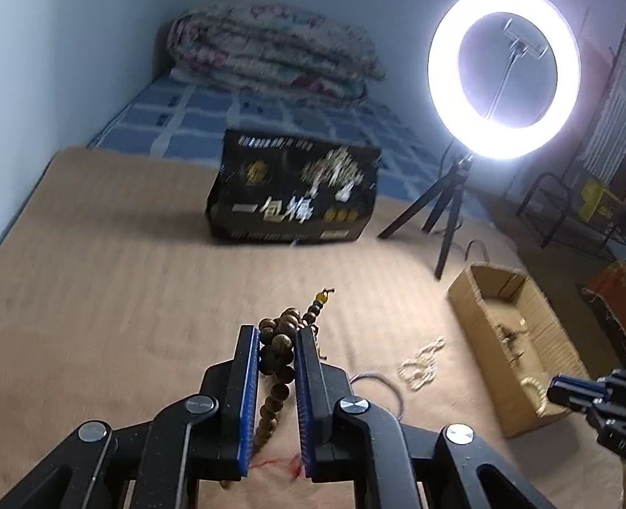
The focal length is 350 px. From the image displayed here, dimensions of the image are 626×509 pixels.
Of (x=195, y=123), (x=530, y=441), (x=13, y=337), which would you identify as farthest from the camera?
(x=195, y=123)

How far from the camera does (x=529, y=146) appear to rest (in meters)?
0.458

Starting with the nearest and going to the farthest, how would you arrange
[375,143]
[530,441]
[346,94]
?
[530,441], [375,143], [346,94]

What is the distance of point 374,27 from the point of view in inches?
54.62

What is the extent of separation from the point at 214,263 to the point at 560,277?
6.272 feet

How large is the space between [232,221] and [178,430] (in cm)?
38.9

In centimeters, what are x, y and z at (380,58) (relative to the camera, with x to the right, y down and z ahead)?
(35.7, -95.6, 150.3)

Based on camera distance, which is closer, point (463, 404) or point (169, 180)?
point (463, 404)

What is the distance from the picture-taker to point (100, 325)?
0.976 ft

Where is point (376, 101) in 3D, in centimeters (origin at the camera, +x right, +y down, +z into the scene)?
(32.8, -75.1, 159.1)

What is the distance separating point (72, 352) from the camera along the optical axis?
263 millimetres

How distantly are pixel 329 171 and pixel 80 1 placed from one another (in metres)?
0.500

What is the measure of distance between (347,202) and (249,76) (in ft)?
2.542

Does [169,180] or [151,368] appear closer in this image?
[151,368]

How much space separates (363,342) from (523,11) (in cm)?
49.6

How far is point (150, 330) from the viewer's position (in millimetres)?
318

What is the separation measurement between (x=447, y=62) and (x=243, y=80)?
826 millimetres

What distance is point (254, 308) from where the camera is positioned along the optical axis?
15.32 inches

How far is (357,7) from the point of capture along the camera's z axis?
51.28 inches

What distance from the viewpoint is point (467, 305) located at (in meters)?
0.464

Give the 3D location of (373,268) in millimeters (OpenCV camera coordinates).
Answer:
(92, 20, 520)

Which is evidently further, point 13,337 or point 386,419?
point 13,337

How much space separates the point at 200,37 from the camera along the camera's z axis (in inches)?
35.19
